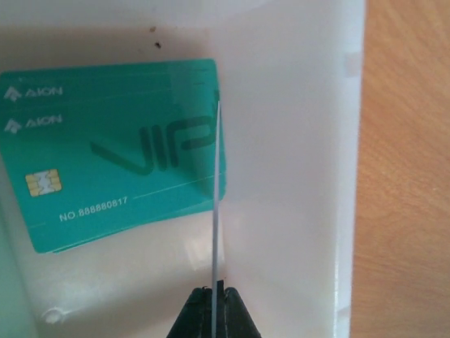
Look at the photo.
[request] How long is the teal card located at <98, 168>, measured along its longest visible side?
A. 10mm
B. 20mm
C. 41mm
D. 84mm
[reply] D.
